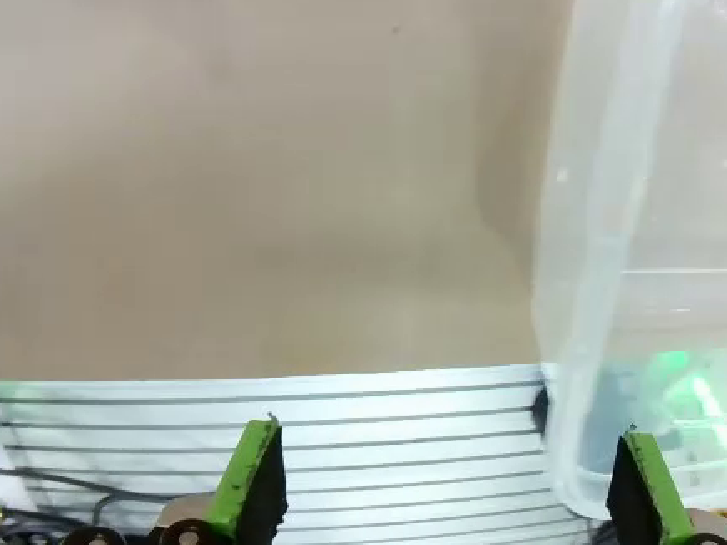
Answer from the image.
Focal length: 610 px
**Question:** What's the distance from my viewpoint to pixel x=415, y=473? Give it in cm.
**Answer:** I'd estimate 53.9 centimetres.

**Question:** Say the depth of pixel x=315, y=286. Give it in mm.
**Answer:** Roughly 258 millimetres from the viewpoint.

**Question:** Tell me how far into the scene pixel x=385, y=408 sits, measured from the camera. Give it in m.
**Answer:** The camera is 0.496 metres from pixel x=385, y=408.

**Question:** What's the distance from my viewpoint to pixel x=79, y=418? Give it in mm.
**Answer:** It's roughly 482 millimetres from the lens.

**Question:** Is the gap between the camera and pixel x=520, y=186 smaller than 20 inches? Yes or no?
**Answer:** Yes

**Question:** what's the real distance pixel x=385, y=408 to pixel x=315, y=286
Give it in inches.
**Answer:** ~10.4 inches

